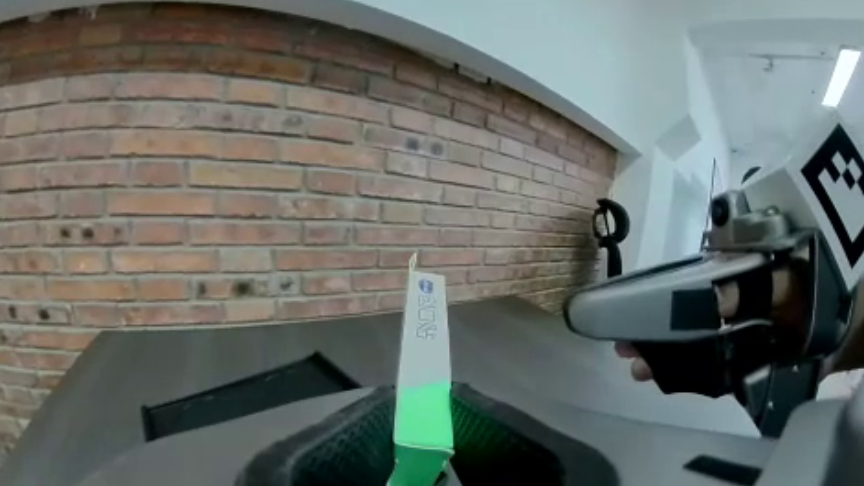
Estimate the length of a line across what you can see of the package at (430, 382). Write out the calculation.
Actual size ≈ 2.2 cm
Endpoints: (396, 379), (449, 384)
Apparent size = √((449 − 396)² + (384 − 379)²) = 53 px
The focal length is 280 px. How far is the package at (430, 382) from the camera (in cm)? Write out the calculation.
Depth = focal length × actual size ÷ apparent size = 280 × 2.2 ÷ 53 = 11.6 cm
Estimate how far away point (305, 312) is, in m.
0.624
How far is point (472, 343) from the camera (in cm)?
61.6
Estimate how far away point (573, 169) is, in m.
1.029
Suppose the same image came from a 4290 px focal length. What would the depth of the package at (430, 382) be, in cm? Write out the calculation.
Depth = focal length × actual size ÷ apparent size = 4290 × 2.2 ÷ 53 = 178.1 cm
